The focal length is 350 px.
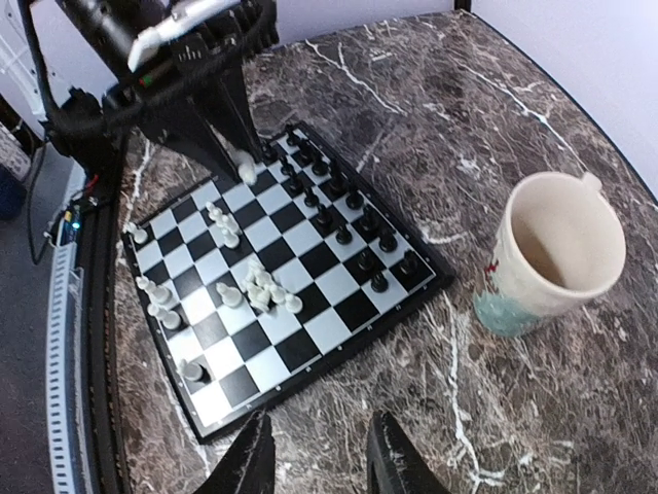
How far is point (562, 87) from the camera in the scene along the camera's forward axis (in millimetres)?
444

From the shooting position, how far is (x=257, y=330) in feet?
1.05

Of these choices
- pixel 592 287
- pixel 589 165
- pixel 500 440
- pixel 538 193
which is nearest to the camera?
pixel 592 287

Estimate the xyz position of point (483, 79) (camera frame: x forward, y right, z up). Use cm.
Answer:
(46.3, 25.4, 25.9)

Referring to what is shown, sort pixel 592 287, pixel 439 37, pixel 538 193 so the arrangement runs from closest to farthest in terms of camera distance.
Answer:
pixel 592 287
pixel 538 193
pixel 439 37

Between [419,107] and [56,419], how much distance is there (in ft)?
2.06

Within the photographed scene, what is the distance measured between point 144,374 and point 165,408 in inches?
1.81

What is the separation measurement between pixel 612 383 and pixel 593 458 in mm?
76

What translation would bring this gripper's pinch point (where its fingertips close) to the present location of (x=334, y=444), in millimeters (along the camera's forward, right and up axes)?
(181, 13, -119)

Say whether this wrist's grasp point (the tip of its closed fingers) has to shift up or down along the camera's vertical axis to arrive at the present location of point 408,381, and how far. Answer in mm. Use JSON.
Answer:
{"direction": "down", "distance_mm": 66}

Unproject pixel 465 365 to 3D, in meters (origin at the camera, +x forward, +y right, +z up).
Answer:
(0.288, 0.132, -0.107)

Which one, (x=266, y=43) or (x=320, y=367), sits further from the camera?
(x=320, y=367)

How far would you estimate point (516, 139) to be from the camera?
15.69 inches

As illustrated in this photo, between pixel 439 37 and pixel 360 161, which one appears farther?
pixel 439 37

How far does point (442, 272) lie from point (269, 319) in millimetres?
168

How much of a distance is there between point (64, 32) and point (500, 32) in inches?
33.27

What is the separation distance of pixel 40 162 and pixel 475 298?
2.689 feet

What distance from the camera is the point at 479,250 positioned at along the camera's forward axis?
0.34m

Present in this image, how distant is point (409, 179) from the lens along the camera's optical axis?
1.289ft

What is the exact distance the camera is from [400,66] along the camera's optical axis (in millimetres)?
502

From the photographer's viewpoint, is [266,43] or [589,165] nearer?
[266,43]

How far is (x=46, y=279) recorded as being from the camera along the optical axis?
415 millimetres

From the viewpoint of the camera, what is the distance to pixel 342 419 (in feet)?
0.93

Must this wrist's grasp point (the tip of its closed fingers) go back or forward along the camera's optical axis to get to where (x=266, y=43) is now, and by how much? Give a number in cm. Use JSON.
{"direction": "forward", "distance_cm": 3.6}

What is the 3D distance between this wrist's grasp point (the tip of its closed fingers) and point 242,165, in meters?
0.18

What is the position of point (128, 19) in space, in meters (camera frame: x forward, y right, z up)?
(0.160, -0.116, 0.138)

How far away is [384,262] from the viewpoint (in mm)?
331
